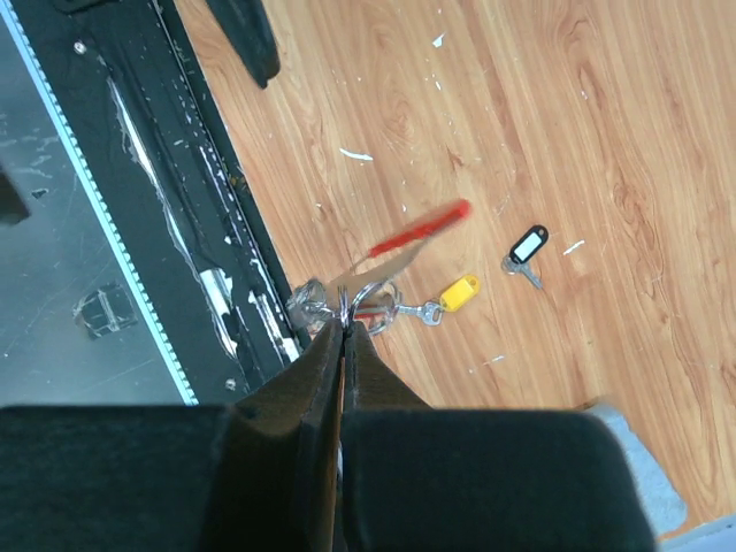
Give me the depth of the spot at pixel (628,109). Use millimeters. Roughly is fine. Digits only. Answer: 460
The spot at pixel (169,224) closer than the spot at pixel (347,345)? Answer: no
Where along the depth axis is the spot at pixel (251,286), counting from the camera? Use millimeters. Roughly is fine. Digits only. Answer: 456
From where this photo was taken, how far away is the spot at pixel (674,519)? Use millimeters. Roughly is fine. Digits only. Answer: 505
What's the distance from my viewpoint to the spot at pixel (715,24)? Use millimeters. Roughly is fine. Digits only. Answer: 456
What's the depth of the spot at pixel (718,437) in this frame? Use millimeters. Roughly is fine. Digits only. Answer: 515
